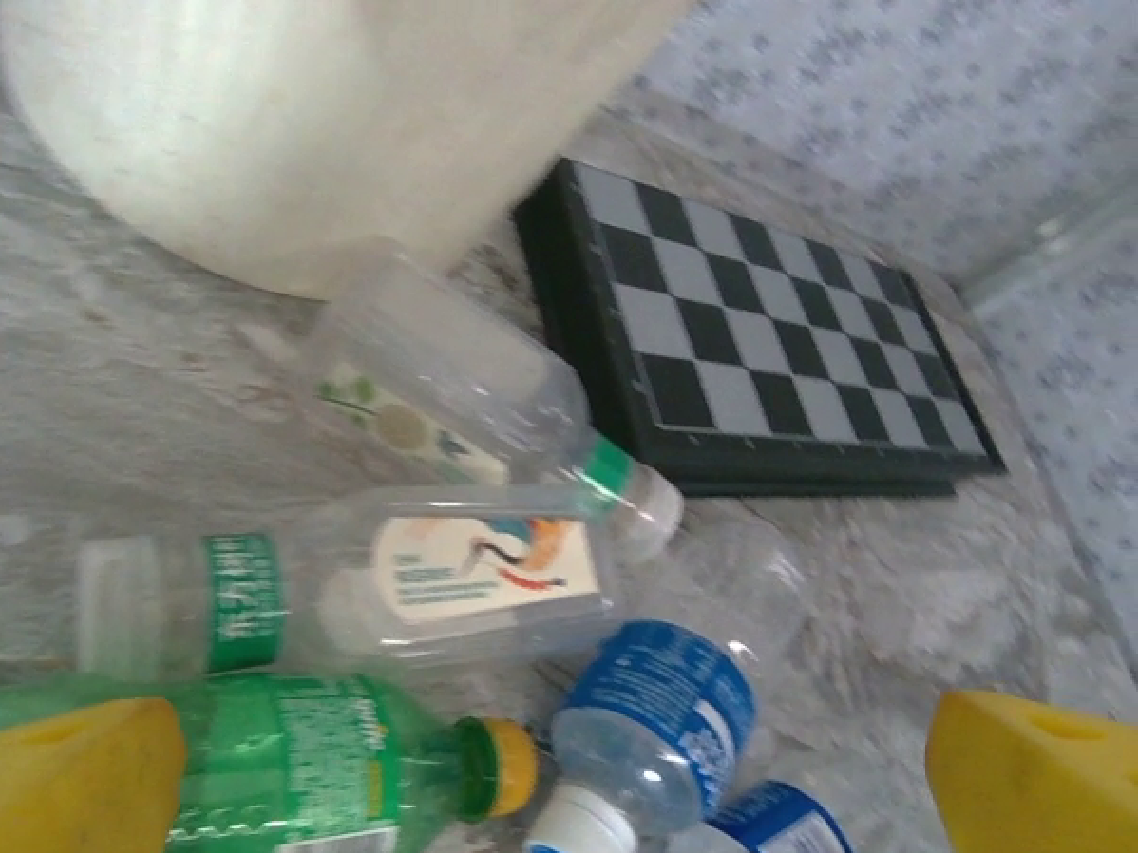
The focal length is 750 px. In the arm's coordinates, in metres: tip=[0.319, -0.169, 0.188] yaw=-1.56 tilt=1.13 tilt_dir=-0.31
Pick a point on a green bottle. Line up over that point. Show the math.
Green bottle: at (322, 783)
Spot straight below the gripper: (282, 829)
Offset right in the image ≈ 0.007 m
Offset up in the image ≈ 0.011 m
Image right, in the arm's axes = (cos(yaw), sin(yaw)) = (cos(-1.56), sin(-1.56)) = (0.011, -1.000)
Image up, in the arm's axes = (-sin(yaw), cos(yaw)) = (1.000, 0.011)
Move = offset right × image right + offset up × image up = 0.007 × (0.011, -1.000) + 0.011 × (1.000, 0.011) = (0.011, -0.007) m
Goal = tip + move = (0.319, -0.169) + (0.011, -0.007) = (0.330, -0.176) m
Length of the move = √(0.011² + (-0.007)²) = 0.013 m
Lined up before moving (within 0.02 m)? 0.013 < 0.02, so yes
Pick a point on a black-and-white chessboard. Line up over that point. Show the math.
Black-and-white chessboard: at (755, 360)
Spot straight below the gripper: (282, 829)
Offset right in the image ≈ 0.214 m
Offset up in the image ≈ 0.247 m
Image right, in the arm's axes = (cos(yaw), sin(yaw)) = (cos(-1.56), sin(-1.56)) = (0.011, -1.000)
Image up, in the arm's axes = (-sin(yaw), cos(yaw)) = (1.000, 0.011)
Move = offset right × image right + offset up × image up = 0.214 × (0.011, -1.000) + 0.247 × (1.000, 0.011) = (0.249, -0.211) m
Goal = tip + move = (0.319, -0.169) + (0.249, -0.211) = (0.568, -0.380) m
Length of the move = √(0.249² + (-0.211)²) = 0.326 m
Lined up before moving (within 0.02 m)? 0.326 ≥ 0.02, so no
